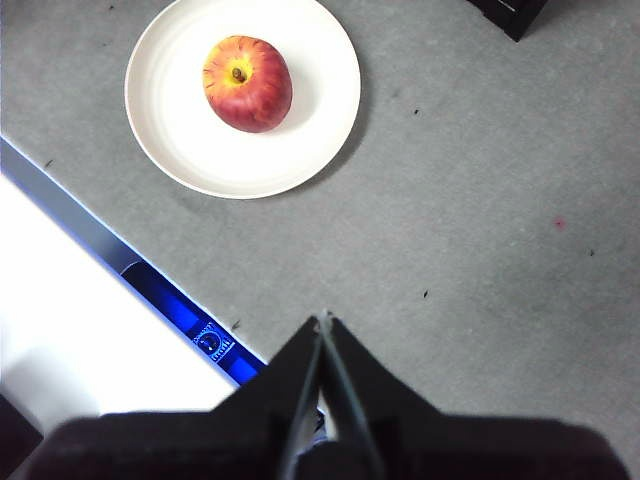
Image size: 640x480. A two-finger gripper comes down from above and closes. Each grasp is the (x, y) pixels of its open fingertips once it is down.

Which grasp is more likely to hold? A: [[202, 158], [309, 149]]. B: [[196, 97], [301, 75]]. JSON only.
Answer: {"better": "B", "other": "misses"}

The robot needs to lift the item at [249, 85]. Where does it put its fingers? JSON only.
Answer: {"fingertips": [[197, 107], [302, 76]]}

